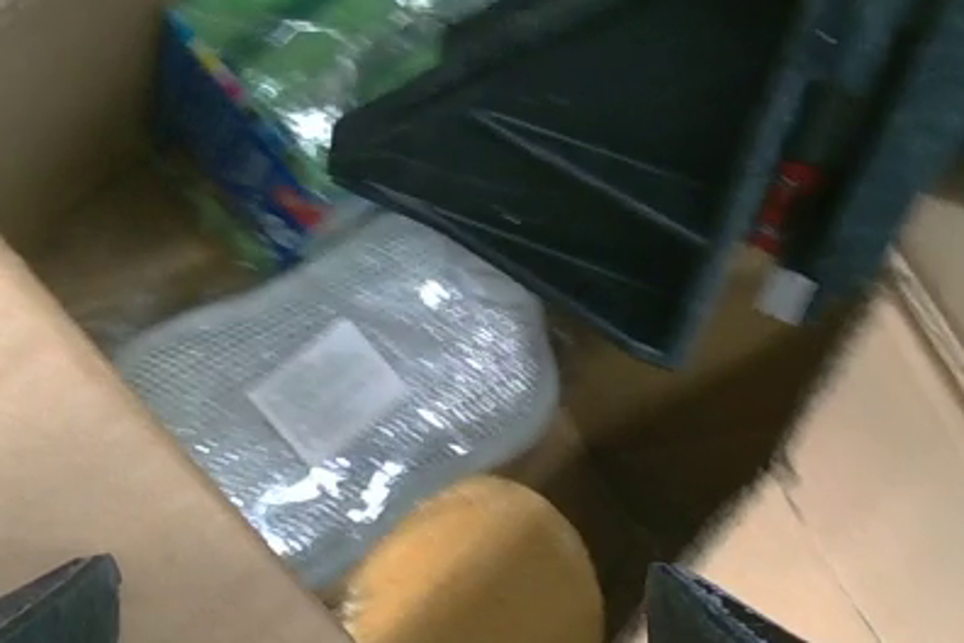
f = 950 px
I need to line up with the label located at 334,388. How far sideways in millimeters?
20 millimetres left
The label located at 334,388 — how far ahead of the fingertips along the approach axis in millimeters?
121 millimetres
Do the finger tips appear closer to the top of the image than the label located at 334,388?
no
